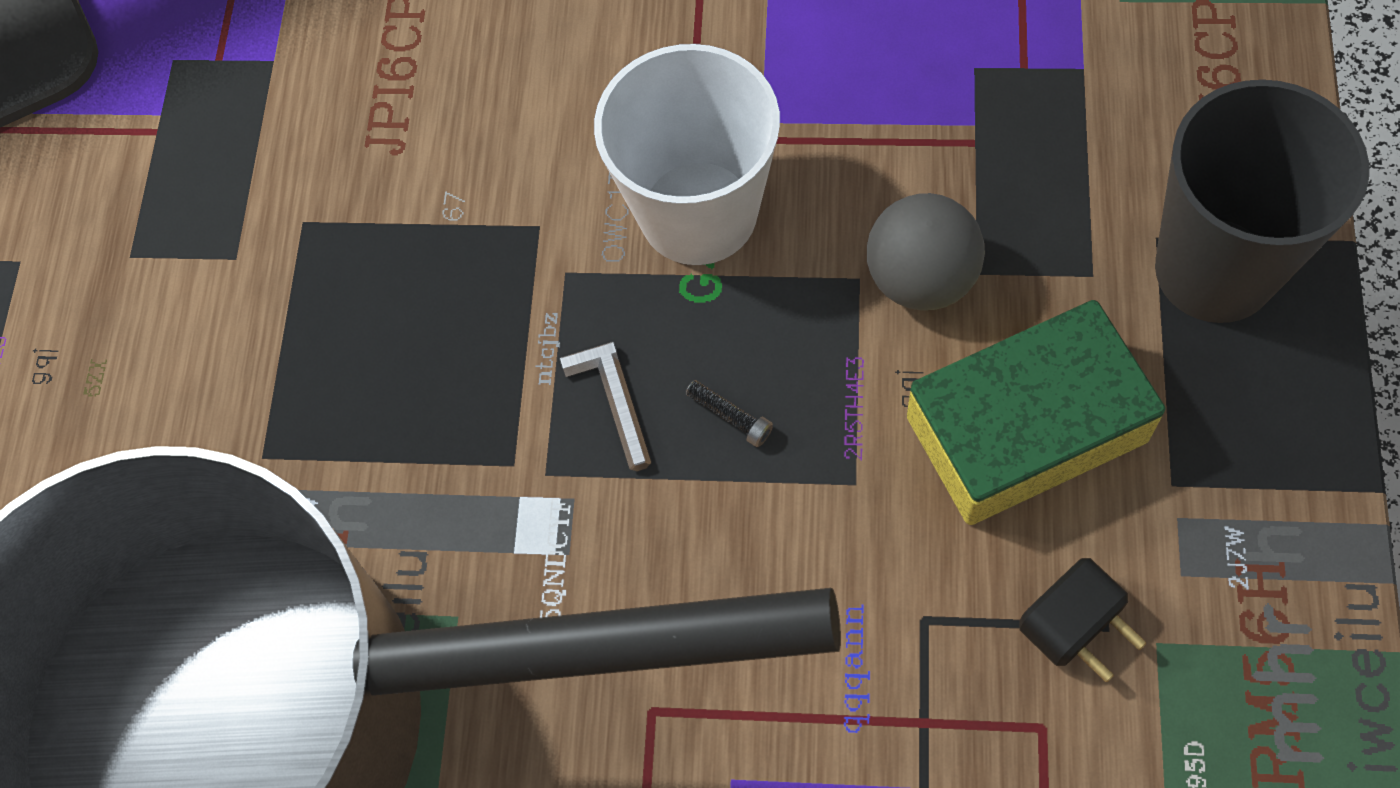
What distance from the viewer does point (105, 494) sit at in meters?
0.62

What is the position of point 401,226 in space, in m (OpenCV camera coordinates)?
(-0.139, -0.078, 0.743)

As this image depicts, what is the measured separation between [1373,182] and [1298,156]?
108.6cm

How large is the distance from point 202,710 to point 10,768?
75mm

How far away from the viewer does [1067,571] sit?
639 millimetres

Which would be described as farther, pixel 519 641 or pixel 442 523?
pixel 442 523

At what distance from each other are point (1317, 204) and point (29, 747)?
57.5 centimetres

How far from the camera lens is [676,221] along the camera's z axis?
26.48 inches

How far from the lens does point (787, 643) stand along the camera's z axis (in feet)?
1.75

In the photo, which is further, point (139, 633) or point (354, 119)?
point (354, 119)

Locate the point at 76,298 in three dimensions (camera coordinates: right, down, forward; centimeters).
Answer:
(-28.9, -4.4, 73.9)

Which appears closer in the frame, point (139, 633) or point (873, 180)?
point (139, 633)

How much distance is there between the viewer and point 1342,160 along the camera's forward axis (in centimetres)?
63.5

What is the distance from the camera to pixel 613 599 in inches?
26.24

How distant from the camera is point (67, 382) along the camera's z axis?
72.2cm

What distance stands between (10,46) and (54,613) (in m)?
0.30

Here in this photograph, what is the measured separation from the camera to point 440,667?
0.56 meters
